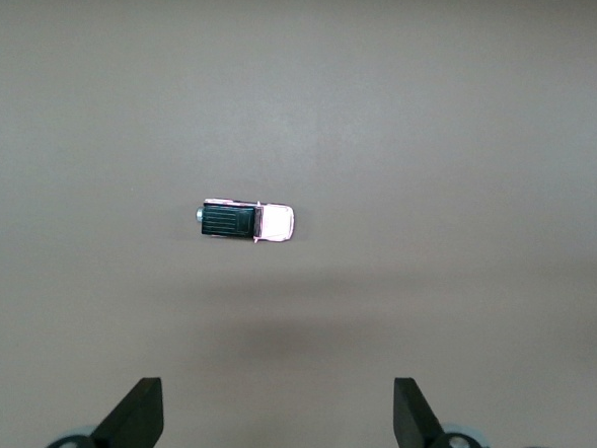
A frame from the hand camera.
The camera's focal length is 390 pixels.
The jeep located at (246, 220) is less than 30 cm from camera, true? No.
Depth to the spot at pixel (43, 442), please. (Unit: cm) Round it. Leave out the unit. 60
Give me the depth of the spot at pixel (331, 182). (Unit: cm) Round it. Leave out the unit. 57
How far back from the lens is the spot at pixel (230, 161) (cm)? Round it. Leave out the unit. 57
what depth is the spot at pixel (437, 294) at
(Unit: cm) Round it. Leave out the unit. 58
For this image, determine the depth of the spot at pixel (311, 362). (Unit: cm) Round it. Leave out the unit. 59
